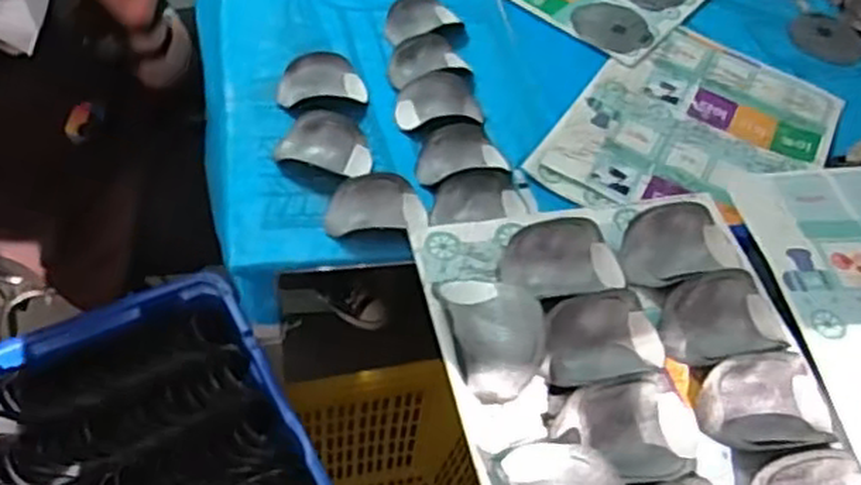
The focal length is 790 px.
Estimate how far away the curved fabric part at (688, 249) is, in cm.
91.1
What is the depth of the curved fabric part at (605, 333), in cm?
81.6
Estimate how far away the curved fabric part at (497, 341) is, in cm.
79.7
